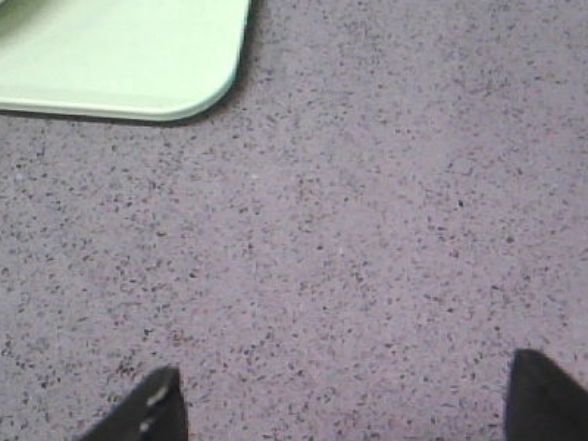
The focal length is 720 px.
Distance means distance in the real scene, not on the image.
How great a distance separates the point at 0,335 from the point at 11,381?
0.068ft

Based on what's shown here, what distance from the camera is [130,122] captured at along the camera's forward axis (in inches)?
13.86

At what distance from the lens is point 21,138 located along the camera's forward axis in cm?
35.1

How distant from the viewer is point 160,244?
318 mm

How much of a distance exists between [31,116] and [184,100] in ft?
0.25

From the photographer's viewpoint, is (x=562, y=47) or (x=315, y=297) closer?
(x=315, y=297)

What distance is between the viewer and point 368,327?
293 millimetres

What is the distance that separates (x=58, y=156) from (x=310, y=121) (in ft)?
0.39

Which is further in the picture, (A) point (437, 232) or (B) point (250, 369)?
(A) point (437, 232)

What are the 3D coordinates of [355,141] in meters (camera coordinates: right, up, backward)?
(0.029, 0.037, -0.339)

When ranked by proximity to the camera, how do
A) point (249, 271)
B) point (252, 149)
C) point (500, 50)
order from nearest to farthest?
1. point (249, 271)
2. point (252, 149)
3. point (500, 50)

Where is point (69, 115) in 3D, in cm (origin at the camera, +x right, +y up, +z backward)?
(-10.7, 5.1, -35.6)

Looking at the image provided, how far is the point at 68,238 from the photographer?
322 millimetres

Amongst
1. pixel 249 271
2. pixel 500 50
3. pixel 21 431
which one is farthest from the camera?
pixel 500 50

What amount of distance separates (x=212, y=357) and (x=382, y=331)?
0.226 ft

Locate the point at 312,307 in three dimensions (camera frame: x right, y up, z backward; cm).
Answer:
(0.8, -3.6, -29.8)

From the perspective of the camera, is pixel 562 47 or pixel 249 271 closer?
pixel 249 271

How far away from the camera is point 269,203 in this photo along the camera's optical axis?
325mm

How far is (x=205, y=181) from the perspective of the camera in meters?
0.33

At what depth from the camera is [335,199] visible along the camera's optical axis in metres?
0.32

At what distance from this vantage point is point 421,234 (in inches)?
12.30

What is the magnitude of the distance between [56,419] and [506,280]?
186 millimetres

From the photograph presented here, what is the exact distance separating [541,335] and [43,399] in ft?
0.65
